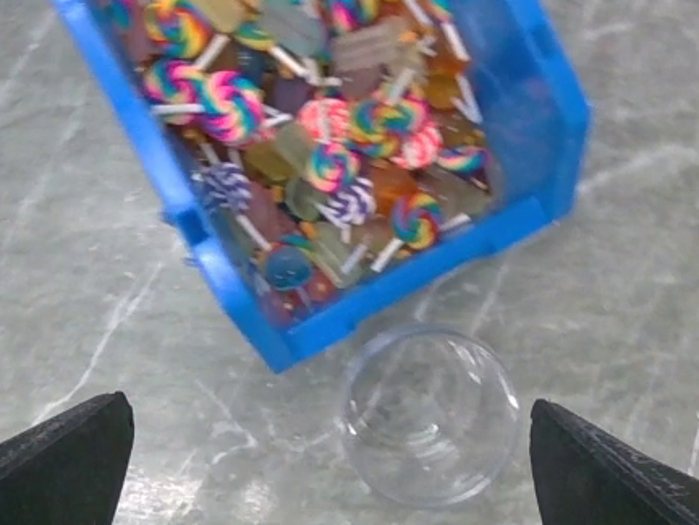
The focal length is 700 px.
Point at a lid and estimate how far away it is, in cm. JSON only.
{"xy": [431, 405], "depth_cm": 37.2}
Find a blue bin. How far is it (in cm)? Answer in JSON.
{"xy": [536, 110], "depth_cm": 27.0}
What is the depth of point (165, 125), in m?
0.289
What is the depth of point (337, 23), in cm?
28.7
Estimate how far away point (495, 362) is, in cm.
37.3
